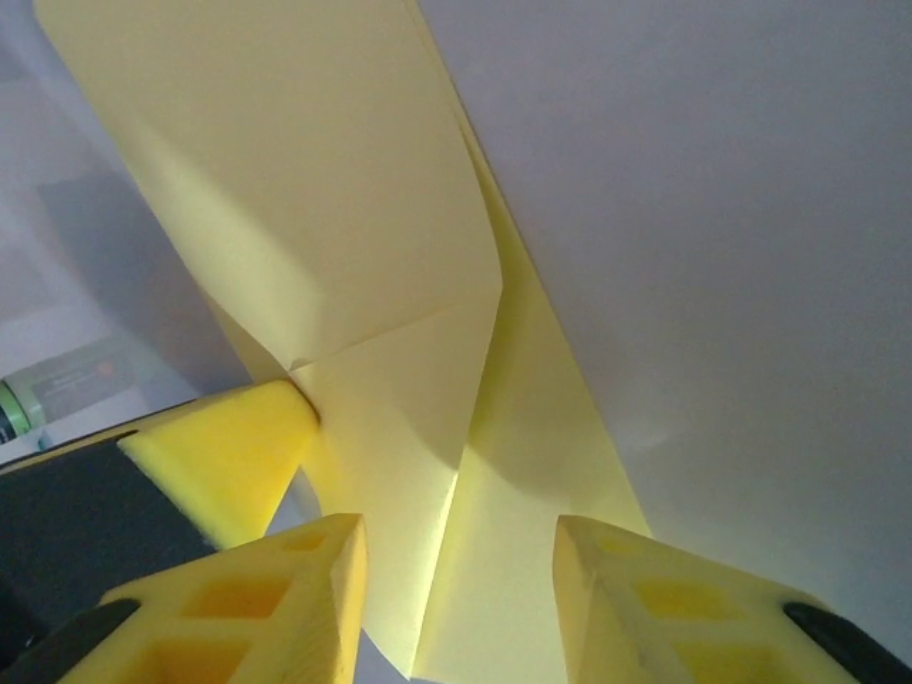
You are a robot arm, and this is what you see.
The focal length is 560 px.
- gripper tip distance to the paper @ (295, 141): 77 mm
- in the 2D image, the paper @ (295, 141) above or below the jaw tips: above
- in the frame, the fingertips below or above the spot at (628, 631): above
